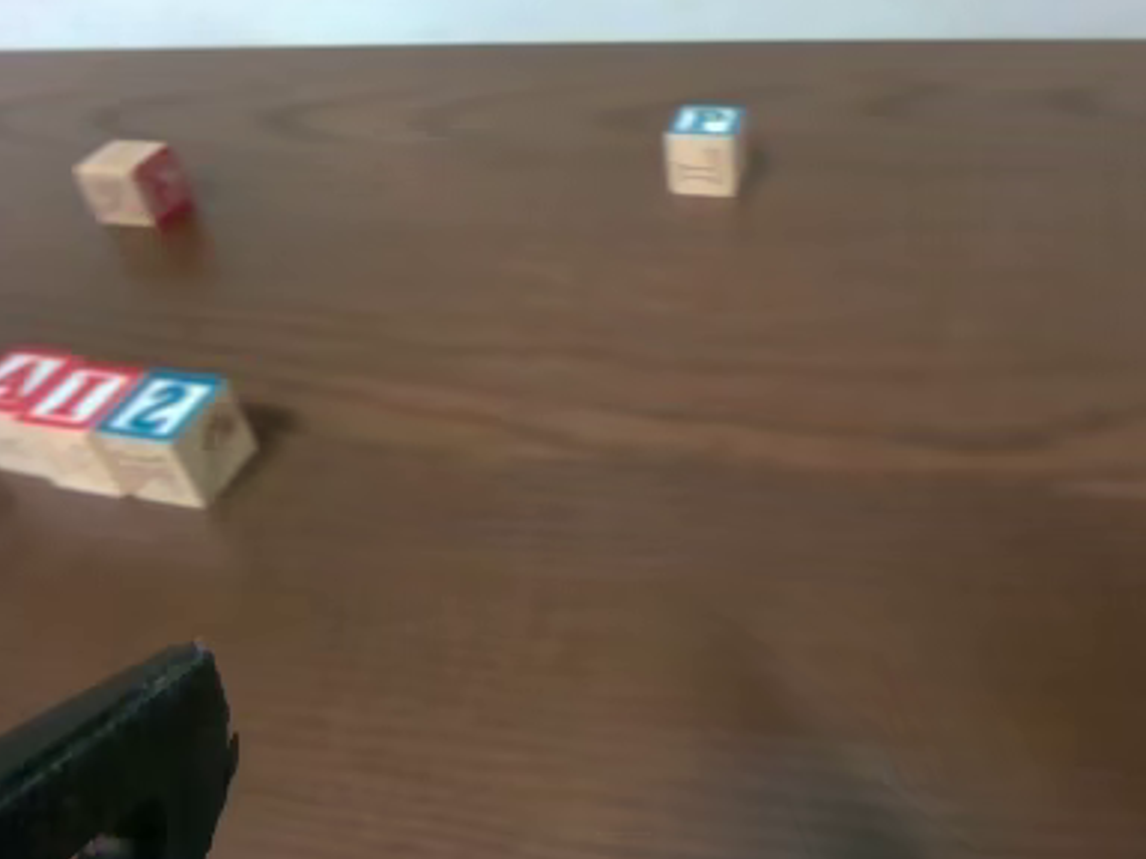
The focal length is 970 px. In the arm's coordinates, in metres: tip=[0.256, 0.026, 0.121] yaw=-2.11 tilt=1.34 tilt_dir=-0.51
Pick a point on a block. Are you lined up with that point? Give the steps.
Block: pixel (171, 436)
Going straight down, the gripper lands: below the picture
Error right in the picture ~ -0.165 m
Error up in the picture ~ 0.160 m
Picture right, in the arm's axes = (cos(yaw), sin(yaw)) = (cos(-2.11), sin(-2.11)) = (-0.513, -0.858)
Picture up, in the arm's axes = (-sin(yaw), cos(yaw)) = (0.858, -0.513)
Move = error right * picture right + error up * picture up = -0.165 * (-0.513, -0.858) + 0.160 * (0.858, -0.513) = (0.222, 0.059) m
Goal = tip + move = (0.256, 0.026) + (0.222, 0.059) = (0.478, 0.085) m
Distance to move = sqrt(0.222**2 + 0.059**2) = 0.230 m
Lined up (within 0.02 m)? 0.230 >= 0.02, so no
